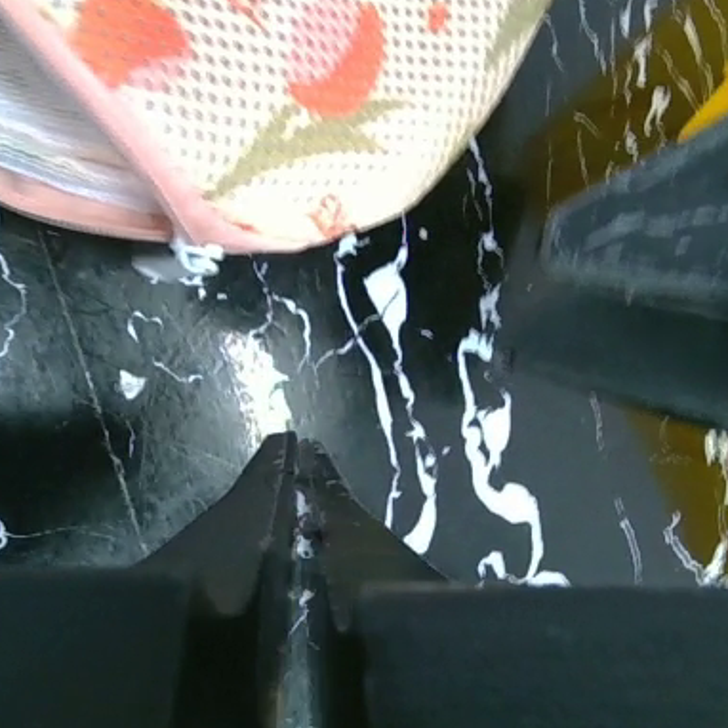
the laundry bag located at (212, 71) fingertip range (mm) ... 74
